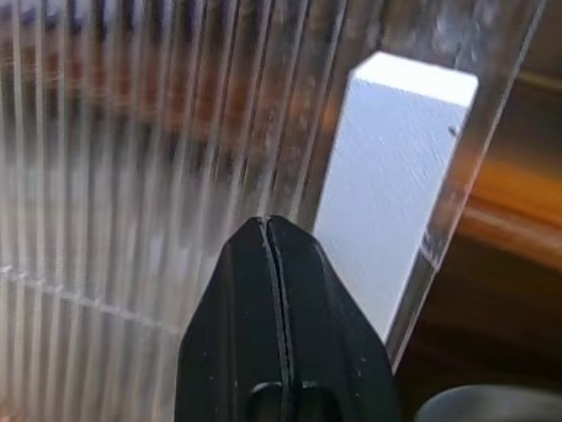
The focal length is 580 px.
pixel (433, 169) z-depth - 9.5 cm
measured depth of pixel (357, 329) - 7.9 cm
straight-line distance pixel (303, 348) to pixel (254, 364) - 0.7 cm
